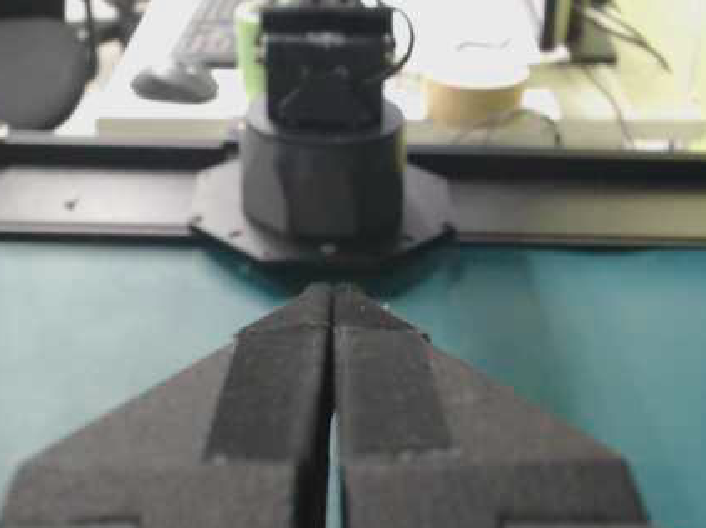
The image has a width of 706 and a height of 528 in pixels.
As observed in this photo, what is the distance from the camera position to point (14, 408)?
463mm

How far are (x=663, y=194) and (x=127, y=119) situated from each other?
0.491 metres

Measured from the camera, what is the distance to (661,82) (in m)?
1.101

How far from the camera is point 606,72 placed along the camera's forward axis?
1.125 metres

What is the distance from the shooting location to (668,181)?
697mm

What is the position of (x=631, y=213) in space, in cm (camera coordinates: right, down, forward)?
(16.7, -3.1, 65.6)

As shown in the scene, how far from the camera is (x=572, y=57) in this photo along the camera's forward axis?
1.147 m

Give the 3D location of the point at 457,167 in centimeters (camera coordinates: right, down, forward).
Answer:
(6.8, -6.2, 70.6)

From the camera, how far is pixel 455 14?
1219 millimetres

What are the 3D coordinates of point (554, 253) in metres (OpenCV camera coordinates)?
(0.113, -0.006, 0.609)

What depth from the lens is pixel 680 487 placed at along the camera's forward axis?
1.410 ft

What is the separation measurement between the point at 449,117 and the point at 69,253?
1.405 feet

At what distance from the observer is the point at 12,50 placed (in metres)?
1.718

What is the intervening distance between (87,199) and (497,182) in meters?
0.255

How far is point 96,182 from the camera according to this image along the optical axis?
0.680 m
